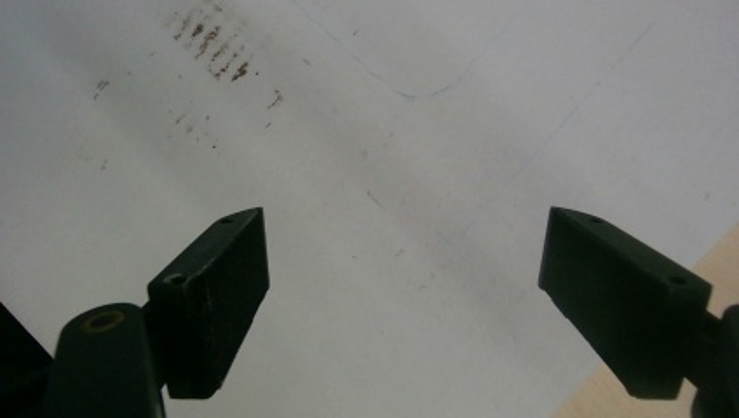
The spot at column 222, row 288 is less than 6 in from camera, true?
Yes
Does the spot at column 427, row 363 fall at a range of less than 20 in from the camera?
Yes
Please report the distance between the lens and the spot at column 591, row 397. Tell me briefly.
Looks like 9.5 in.
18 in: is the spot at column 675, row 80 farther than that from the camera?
No
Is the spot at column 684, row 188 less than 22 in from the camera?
Yes
